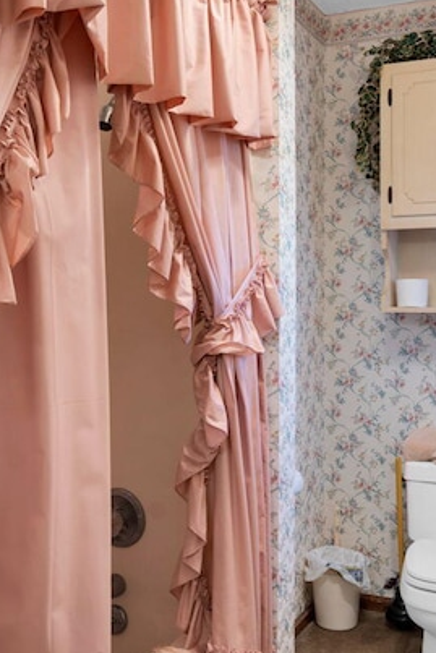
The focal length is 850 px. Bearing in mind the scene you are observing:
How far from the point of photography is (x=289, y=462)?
8.71ft

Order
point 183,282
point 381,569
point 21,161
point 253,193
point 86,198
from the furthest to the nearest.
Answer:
point 381,569 > point 253,193 > point 183,282 > point 86,198 > point 21,161

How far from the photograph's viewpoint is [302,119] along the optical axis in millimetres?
3613

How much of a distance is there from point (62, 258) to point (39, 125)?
274mm

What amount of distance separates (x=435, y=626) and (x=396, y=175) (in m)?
1.74

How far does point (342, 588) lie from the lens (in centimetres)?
359

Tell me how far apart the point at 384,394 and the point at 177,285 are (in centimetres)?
194

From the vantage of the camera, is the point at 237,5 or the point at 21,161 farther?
the point at 237,5

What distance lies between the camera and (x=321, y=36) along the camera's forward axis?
3788 millimetres

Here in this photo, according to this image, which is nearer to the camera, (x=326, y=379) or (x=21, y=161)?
(x=21, y=161)

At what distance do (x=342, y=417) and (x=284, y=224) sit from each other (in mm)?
1523

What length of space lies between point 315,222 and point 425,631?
174cm

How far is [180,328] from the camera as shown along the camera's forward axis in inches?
83.4

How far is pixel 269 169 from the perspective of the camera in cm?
254

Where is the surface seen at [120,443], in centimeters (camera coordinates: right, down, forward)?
(-32, 38, 283)

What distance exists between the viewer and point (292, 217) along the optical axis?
2670mm

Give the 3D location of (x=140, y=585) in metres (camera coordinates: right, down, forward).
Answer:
(-0.25, 0.85, 2.83)

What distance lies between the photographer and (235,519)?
2.32 meters

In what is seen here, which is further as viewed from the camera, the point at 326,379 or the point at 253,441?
the point at 326,379

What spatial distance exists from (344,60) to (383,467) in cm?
183

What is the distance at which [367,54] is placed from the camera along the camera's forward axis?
3.73 metres

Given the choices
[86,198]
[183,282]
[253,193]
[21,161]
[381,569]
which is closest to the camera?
[21,161]

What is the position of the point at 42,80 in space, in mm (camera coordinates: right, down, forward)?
(-318, -450, 1545)
